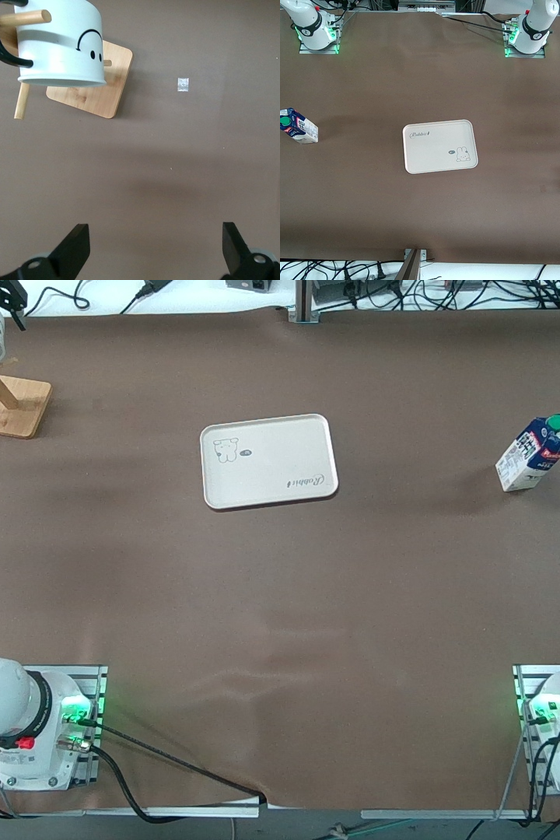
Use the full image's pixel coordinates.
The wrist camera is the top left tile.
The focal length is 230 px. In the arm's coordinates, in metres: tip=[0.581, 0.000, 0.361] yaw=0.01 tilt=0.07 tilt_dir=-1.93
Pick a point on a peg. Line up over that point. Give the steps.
Peg: pixel (24, 17)
Where the gripper would land: (171, 145)
Error right in the image ~ -0.108 m
Error up in the image ~ 0.162 m
Image right, in the arm's axes = (cos(yaw), sin(yaw)) = (cos(0.01), sin(0.01)) = (1.000, 0.010)
Image up, in the arm's axes = (-sin(yaw), cos(yaw)) = (-0.010, 1.000)
Move = error right * image right + error up * image up = -0.108 * (1.000, 0.010) + 0.162 * (-0.010, 1.000) = (-0.110, 0.161) m
New position = tip + move = (0.581, 0.000) + (-0.110, 0.161) = (0.471, 0.161) m
Distance to move = sqrt((-0.110)**2 + 0.161**2) = 0.195 m
Lined up before the move (within 0.02 m)? 0.195 >= 0.02, so no
